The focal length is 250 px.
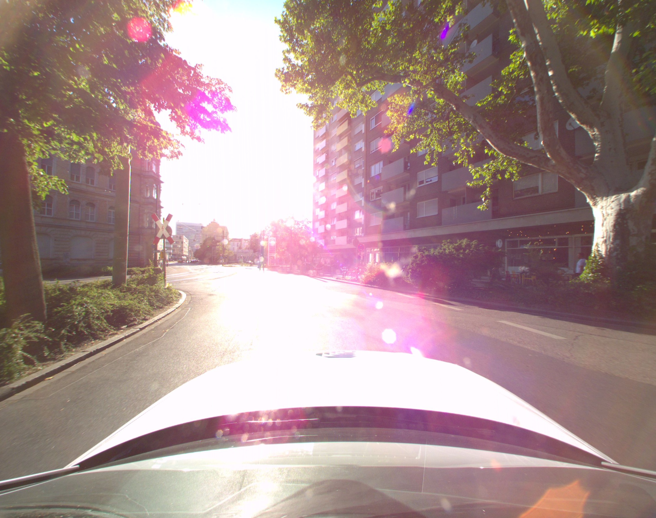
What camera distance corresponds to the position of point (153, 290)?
8535 millimetres

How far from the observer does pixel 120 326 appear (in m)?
5.44

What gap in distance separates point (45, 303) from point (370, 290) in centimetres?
1105

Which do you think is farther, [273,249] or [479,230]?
[273,249]

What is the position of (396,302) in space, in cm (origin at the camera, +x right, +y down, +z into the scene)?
(237, 163, 911)

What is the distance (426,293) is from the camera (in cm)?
1140

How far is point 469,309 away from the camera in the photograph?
7580mm

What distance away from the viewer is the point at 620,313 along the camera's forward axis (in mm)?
6369

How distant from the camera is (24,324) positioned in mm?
3416

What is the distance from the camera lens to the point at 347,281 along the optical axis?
59.9ft

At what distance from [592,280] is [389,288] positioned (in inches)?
309

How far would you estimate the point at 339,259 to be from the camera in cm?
3319

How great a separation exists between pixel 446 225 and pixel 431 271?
8.02 m

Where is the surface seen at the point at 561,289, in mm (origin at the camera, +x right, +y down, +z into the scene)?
(6923, 955, 7421)

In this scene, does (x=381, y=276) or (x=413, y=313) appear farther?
(x=381, y=276)

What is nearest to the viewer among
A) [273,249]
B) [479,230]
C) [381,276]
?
[381,276]

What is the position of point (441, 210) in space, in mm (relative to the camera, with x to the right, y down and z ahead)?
(9002, -3849, 20260)

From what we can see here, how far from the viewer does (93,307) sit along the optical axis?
16.3 feet

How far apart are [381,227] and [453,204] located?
23.6 feet

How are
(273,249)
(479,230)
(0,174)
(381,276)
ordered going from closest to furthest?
(0,174) < (381,276) < (479,230) < (273,249)

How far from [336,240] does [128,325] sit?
38.3 m

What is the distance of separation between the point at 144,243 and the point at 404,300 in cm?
3955

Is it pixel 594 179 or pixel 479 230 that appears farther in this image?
pixel 479 230
